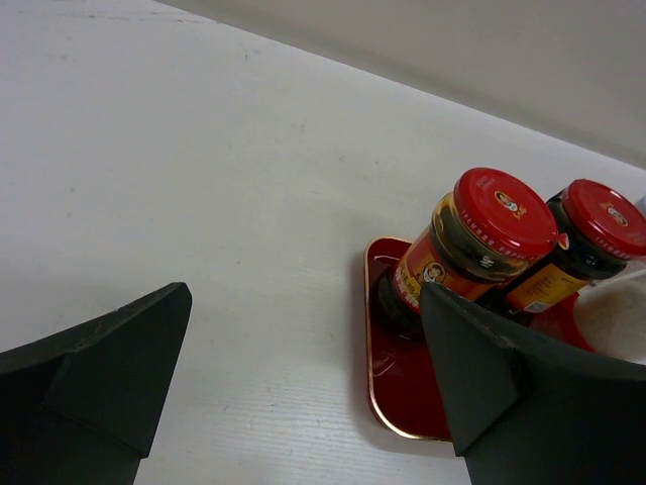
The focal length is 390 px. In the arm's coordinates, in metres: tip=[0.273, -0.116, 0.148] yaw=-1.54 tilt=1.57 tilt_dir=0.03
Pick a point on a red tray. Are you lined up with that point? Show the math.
Red tray: pixel (402, 386)
Spot straight below the gripper: (237, 403)
Error right in the image ≈ 0.116 m
Error up in the image ≈ 0.021 m
Image right, in the arm's axes = (cos(yaw), sin(yaw)) = (cos(-1.54), sin(-1.54)) = (0.031, -1.000)
Image up, in the arm's axes = (-sin(yaw), cos(yaw)) = (1.000, 0.031)
Move = error right * image right + error up * image up = 0.116 * (0.031, -1.000) + 0.021 * (1.000, 0.031) = (0.025, -0.115) m
Target = tip + move = (0.273, -0.116) + (0.025, -0.115) = (0.298, -0.231) m
Distance to move = sqrt(0.025^2 + (-0.115)^2) = 0.118 m
Lined up (within 0.02 m)? 0.118 >= 0.02, so no
